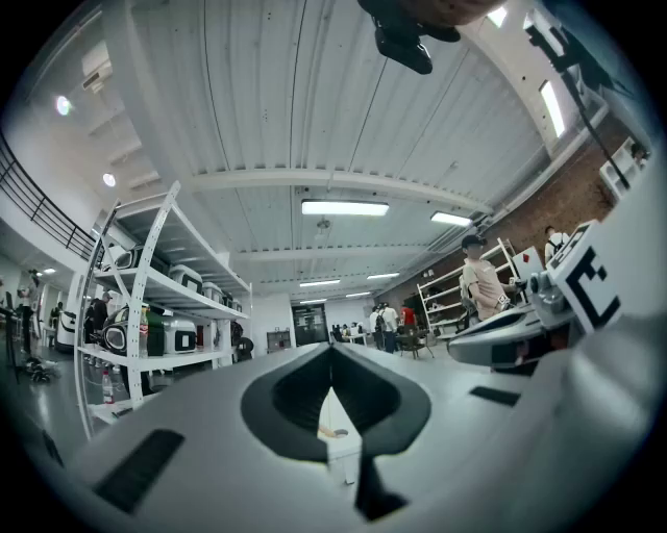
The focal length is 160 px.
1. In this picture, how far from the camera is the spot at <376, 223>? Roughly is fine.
about 3.0 m
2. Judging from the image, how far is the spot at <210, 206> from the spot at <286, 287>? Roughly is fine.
about 3.8 m
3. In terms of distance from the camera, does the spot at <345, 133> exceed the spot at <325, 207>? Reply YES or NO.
NO
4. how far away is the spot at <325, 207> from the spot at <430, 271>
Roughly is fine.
about 4.3 m
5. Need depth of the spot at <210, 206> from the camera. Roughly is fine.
about 1.8 m
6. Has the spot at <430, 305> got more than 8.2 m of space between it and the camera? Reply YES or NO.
NO
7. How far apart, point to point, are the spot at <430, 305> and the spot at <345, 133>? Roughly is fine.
about 5.3 m
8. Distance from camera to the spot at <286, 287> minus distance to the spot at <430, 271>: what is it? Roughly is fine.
about 0.8 m
